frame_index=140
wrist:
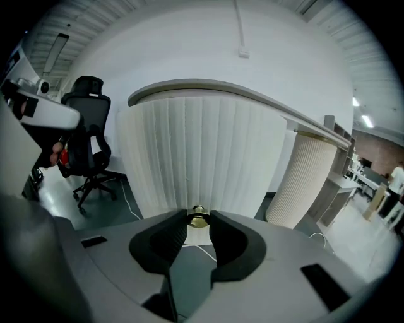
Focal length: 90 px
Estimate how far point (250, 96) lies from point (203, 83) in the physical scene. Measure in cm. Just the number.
9.4

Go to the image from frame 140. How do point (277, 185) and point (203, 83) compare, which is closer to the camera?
point (203, 83)

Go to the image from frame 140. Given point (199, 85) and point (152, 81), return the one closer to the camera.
point (199, 85)

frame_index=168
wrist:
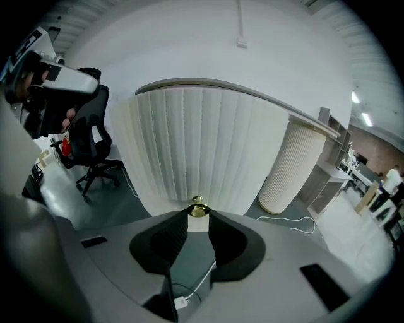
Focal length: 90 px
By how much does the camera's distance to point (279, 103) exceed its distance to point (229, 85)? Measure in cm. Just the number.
4.1

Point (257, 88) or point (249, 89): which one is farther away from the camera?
point (257, 88)

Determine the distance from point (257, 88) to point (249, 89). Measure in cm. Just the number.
64.8

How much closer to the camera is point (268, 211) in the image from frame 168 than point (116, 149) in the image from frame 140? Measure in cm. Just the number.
29.3

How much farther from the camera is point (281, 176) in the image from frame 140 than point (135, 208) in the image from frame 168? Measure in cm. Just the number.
13.3

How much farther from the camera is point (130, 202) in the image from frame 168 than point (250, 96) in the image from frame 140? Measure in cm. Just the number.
54.9

